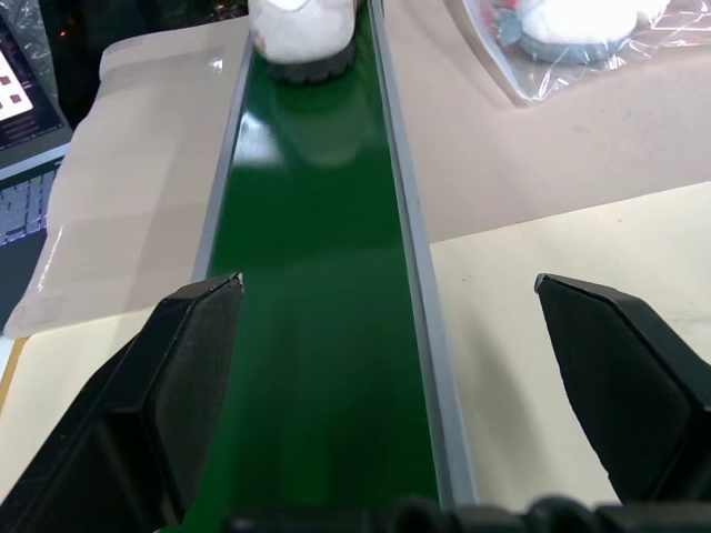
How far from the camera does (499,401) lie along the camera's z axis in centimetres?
17.9

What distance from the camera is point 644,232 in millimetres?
228

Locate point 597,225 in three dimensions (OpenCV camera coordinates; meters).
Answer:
(0.132, -0.023, 0.235)

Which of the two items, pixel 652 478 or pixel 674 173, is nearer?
pixel 652 478

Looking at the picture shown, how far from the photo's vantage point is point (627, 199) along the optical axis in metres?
0.247

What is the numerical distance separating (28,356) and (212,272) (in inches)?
6.45

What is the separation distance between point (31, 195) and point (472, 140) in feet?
1.588

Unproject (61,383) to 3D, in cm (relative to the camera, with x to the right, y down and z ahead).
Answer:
(-15.7, 6.2, 23.2)

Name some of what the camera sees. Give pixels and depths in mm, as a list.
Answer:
- shoe [302,32]: 244 mm

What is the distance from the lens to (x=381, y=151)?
0.197m

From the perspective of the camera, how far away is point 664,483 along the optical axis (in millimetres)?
64

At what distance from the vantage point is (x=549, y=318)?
0.101m

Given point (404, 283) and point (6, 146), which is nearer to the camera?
point (404, 283)

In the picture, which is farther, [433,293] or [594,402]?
[433,293]

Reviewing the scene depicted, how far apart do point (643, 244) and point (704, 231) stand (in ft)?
0.109

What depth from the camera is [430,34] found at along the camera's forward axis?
0.399 meters

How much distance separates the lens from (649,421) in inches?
2.63

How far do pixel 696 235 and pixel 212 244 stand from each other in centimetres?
23.9
